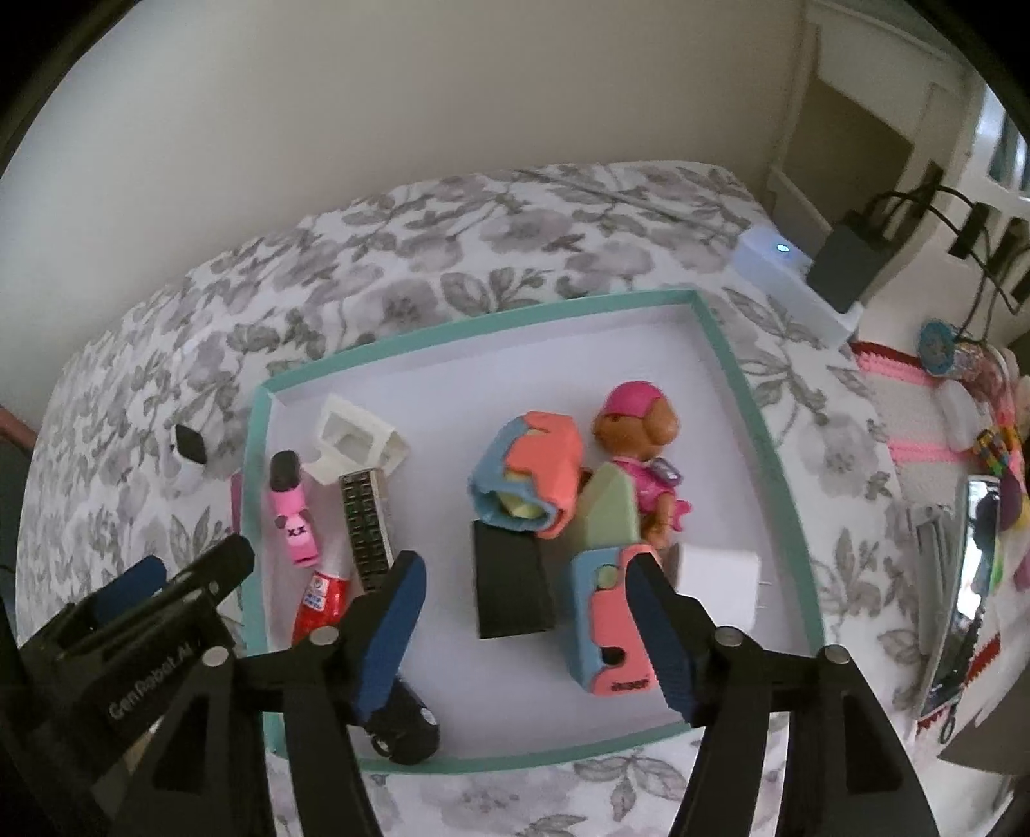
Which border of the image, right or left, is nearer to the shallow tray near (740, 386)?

right

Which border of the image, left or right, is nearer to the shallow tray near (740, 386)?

right

